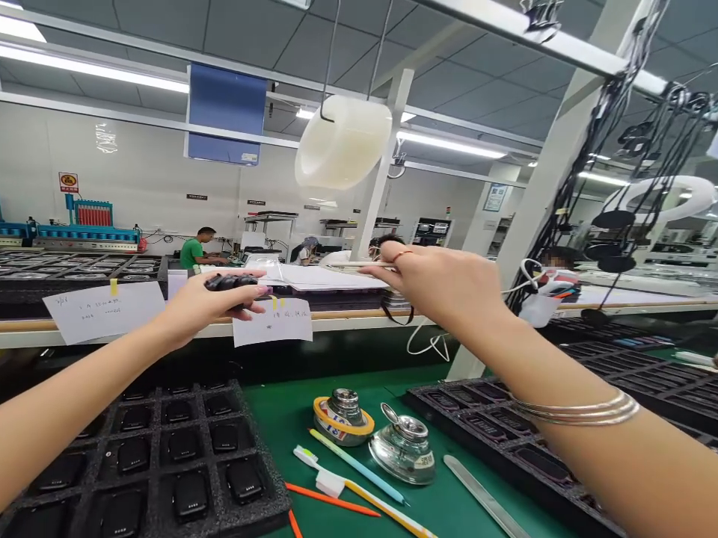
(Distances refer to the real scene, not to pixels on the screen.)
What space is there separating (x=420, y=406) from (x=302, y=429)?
10.01 inches

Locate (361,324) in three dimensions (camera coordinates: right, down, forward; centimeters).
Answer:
(0.3, 14.6, 52.6)

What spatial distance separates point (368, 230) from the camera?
0.97 m

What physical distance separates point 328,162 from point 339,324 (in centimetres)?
37.5

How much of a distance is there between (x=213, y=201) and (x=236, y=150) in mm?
2701

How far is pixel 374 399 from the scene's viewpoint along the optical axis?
57.1 cm

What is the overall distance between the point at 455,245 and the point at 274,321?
5.38 metres

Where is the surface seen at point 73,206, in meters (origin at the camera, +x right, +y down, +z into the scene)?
(-2.999, -0.986, 1.676)

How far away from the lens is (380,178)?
936 mm

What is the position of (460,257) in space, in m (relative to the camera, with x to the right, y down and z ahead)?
(0.083, -0.014, 0.280)

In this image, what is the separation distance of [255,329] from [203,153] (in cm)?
67.9

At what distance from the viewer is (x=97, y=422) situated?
230mm

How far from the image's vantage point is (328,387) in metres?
0.58

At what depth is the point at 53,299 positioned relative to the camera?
0.17m

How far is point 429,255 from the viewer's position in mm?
276

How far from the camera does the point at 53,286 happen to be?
0.17 m

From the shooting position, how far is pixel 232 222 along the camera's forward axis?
2.98 metres
